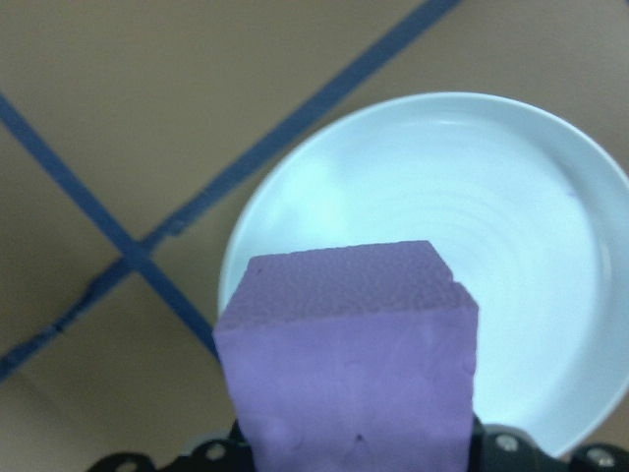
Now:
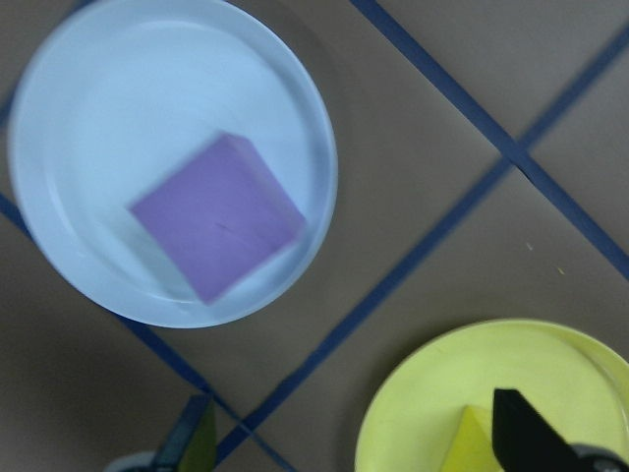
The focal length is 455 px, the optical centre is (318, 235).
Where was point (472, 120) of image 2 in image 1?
out of view
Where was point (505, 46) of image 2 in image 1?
out of view
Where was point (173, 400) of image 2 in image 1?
out of view
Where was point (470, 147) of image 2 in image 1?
out of view
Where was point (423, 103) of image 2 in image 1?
out of view
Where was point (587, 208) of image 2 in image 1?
out of view
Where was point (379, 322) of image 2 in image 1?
out of view
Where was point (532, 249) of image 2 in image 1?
out of view
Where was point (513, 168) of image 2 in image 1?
out of view
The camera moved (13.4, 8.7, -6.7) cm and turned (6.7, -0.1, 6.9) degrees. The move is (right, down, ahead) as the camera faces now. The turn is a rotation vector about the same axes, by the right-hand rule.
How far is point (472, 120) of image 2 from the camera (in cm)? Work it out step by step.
Same point in image 1: out of view, so can't triangulate
Estimated depth ≈ 27.1 cm
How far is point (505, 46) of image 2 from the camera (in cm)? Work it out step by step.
Same point in image 1: out of view, so can't triangulate
Estimated depth ≈ 26.5 cm
